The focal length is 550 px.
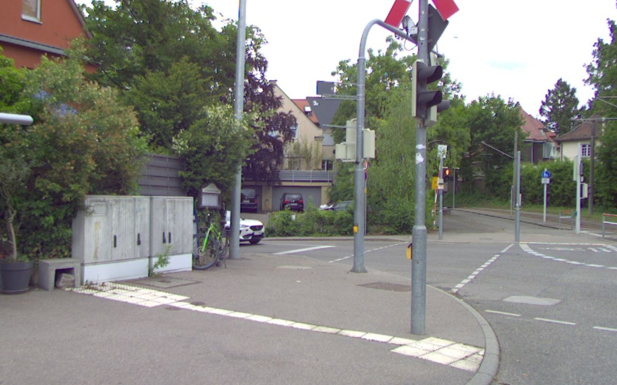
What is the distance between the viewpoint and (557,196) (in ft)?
189

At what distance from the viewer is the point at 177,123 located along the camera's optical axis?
1242cm

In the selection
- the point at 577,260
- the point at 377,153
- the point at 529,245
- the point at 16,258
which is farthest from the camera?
the point at 529,245

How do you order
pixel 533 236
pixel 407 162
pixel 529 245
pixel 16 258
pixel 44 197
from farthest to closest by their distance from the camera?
1. pixel 407 162
2. pixel 533 236
3. pixel 529 245
4. pixel 44 197
5. pixel 16 258

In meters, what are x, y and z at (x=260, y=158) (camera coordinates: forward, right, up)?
(43.96, -3.92, 2.58)

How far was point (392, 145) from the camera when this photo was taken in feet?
91.4

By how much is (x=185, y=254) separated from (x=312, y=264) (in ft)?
12.9

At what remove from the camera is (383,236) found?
24570mm

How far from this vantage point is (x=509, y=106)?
69.3m

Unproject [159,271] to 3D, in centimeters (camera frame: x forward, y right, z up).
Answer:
(948, -266, -137)

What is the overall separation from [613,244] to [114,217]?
56.7ft

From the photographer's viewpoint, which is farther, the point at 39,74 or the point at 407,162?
the point at 407,162

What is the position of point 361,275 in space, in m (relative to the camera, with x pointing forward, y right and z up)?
(11.47, 1.03, -1.64)

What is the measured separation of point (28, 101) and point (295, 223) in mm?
21963

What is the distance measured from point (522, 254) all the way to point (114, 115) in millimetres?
12493

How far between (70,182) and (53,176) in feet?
0.84

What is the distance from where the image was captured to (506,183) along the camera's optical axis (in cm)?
6778

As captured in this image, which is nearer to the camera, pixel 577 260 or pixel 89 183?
pixel 89 183

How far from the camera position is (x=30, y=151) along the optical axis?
295 inches

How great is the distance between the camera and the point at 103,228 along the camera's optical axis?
8.36 meters

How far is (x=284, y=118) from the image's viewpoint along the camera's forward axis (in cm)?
4471

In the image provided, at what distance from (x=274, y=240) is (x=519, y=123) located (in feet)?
171

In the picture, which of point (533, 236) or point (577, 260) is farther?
point (533, 236)
